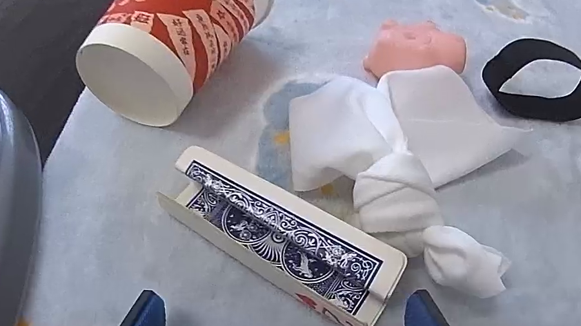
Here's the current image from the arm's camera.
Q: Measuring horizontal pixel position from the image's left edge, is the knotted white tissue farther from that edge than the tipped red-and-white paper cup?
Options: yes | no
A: yes
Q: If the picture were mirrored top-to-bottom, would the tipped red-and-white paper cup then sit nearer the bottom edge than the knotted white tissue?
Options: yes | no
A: yes
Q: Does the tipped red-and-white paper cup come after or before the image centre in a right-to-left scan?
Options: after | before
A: after
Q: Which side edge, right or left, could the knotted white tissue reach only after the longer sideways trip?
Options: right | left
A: left
